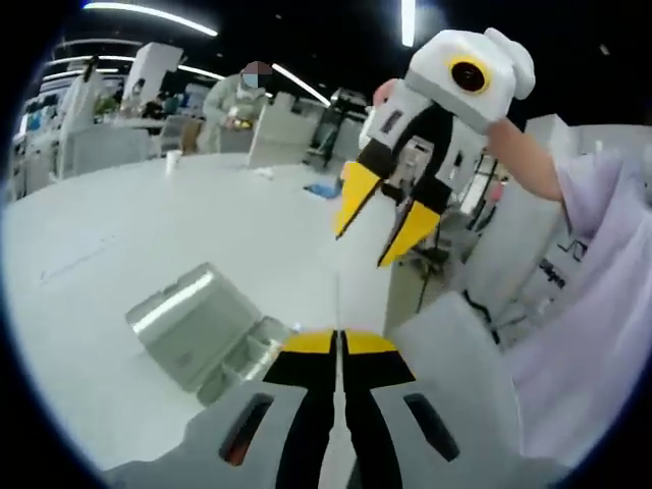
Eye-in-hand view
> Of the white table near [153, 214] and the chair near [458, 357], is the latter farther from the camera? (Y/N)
N
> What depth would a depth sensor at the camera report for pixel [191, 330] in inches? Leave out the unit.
7.9
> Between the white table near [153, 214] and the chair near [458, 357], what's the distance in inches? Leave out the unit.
28.6
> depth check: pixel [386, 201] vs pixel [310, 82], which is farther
pixel [310, 82]
